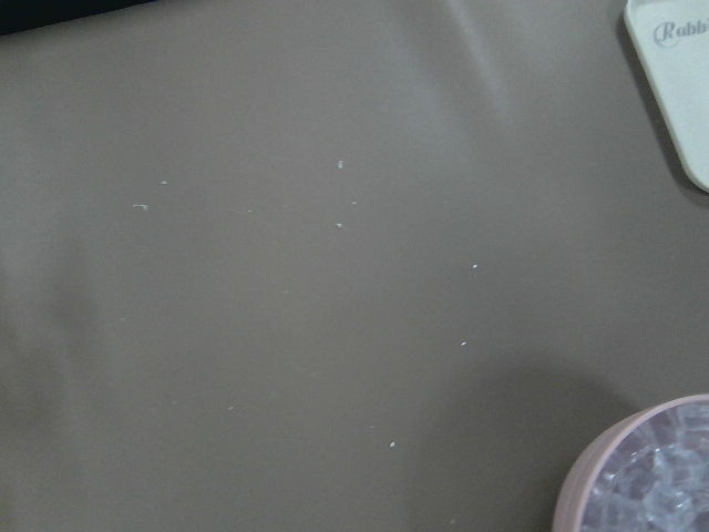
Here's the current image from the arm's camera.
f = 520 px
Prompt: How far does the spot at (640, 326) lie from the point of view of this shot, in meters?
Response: ~0.424 m

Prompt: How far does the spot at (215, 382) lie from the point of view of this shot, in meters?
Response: ~0.386 m

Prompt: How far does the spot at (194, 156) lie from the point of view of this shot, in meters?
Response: ~0.429 m

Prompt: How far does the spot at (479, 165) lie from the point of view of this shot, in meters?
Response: ~0.448 m

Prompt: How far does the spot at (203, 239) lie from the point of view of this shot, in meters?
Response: ~0.412 m

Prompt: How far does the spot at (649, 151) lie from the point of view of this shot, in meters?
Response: ~0.465 m

